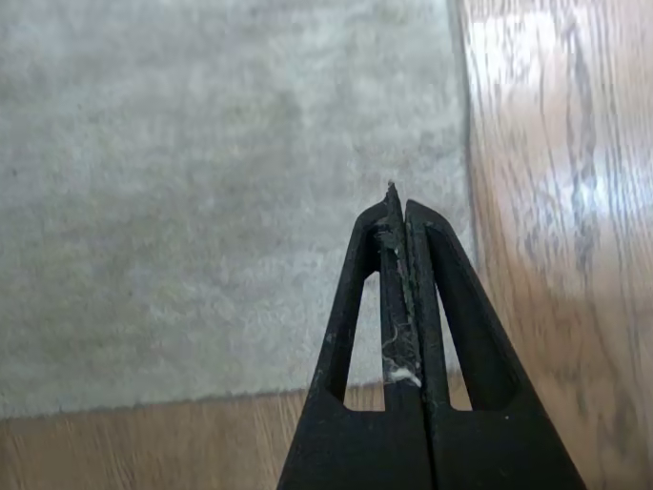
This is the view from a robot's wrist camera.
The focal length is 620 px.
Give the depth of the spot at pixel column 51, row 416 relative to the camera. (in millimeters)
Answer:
About 625 millimeters.
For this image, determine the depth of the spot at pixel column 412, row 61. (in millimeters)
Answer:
It's about 585 millimeters away.
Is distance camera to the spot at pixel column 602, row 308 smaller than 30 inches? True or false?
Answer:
true
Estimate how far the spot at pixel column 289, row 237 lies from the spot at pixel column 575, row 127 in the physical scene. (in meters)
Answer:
Looks like 0.296 meters.
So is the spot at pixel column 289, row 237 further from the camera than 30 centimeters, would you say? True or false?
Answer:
true
